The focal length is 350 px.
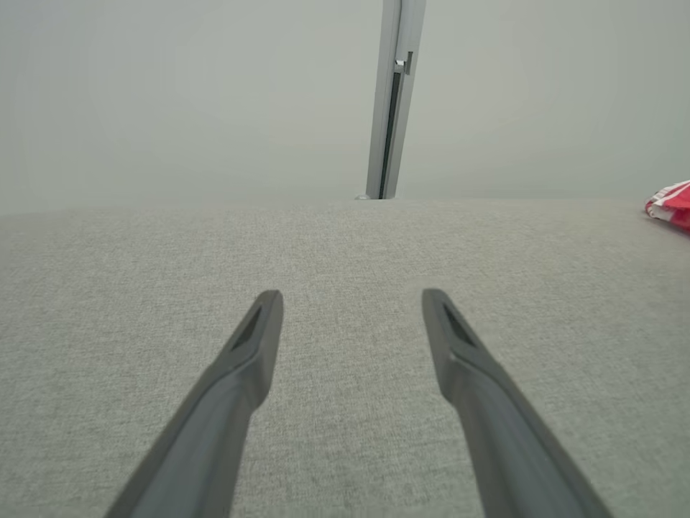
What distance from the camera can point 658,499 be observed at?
14.1 centimetres

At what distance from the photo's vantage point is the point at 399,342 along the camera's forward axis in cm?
21.1

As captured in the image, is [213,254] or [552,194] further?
[552,194]

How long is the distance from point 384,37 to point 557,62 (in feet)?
1.103

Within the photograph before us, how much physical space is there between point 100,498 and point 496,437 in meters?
0.161

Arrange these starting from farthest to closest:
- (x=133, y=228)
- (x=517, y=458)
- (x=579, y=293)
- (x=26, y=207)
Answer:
(x=26, y=207) → (x=133, y=228) → (x=579, y=293) → (x=517, y=458)

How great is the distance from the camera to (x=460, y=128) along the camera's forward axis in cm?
70.0

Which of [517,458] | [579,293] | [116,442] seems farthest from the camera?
[579,293]

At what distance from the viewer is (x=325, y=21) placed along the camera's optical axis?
585mm

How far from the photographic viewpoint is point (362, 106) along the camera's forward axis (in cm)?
66.5

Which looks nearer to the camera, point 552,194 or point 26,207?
point 26,207

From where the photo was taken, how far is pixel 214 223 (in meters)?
0.348

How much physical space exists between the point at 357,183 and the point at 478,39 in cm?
33.4

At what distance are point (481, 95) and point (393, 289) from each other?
579 mm

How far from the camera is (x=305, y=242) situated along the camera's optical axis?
1.031 ft

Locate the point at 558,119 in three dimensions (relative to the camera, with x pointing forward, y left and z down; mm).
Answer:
(713, -441, -289)

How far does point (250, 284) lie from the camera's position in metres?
0.254

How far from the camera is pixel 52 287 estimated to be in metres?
0.247

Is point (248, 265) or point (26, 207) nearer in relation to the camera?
point (248, 265)

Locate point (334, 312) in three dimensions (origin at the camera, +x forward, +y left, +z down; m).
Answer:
(0.231, 0.007, 0.035)

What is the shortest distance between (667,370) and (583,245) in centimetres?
15.7

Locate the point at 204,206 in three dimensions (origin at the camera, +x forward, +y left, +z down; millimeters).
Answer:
(389, 151, -56)

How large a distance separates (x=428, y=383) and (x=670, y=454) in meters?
0.124
